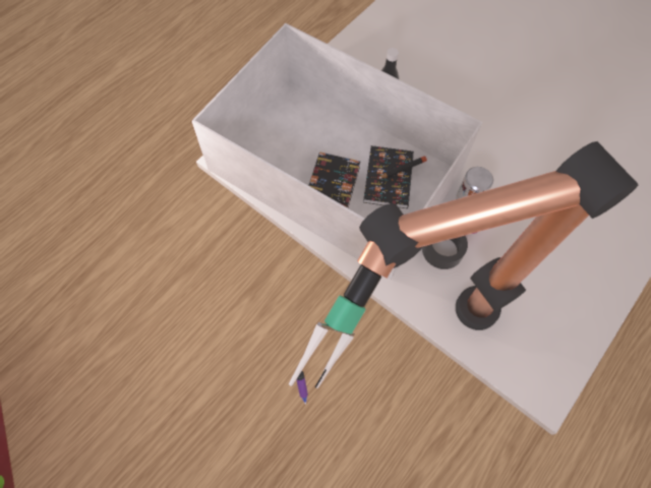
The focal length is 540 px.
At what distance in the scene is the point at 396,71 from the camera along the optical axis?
148.4 centimetres

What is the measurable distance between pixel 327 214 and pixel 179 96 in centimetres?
172.6

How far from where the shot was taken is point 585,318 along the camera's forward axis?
136.6 cm

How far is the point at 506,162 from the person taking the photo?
156.5 cm

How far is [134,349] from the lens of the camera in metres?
2.17

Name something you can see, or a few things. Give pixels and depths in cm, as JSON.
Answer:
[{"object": "book", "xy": [335, 177], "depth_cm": 149.3}, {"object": "marker", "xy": [404, 167], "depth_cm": 150.5}, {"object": "can", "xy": [475, 182], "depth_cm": 140.5}]

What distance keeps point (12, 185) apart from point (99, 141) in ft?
1.41

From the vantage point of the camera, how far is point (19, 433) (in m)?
2.03

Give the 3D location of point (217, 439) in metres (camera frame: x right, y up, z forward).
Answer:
(-0.405, -0.732, 2.031)

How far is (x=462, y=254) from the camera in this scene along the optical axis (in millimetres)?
1384

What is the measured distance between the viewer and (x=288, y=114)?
1.62 meters

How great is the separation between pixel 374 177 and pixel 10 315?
65.52 inches

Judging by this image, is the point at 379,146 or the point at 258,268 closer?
the point at 379,146

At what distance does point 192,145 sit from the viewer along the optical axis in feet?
8.52

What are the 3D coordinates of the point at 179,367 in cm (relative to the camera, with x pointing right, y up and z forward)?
(-57.6, -48.8, 214.4)

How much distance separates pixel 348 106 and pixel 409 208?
37.1cm

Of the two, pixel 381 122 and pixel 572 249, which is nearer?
pixel 572 249

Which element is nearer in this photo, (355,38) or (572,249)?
(572,249)
